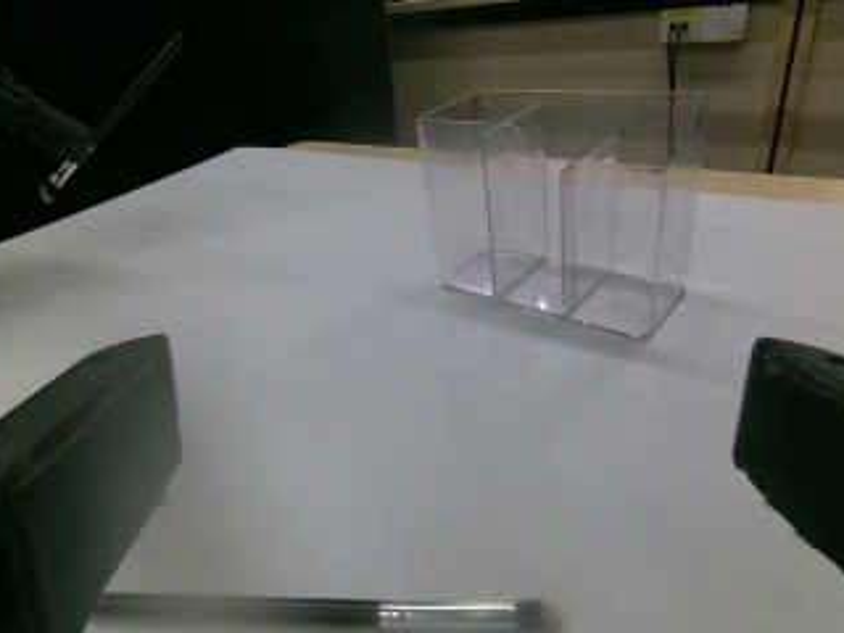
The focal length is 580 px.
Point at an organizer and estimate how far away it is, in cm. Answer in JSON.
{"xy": [560, 167], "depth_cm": 25.6}
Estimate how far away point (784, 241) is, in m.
0.331
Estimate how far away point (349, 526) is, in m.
0.209
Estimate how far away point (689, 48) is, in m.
1.291
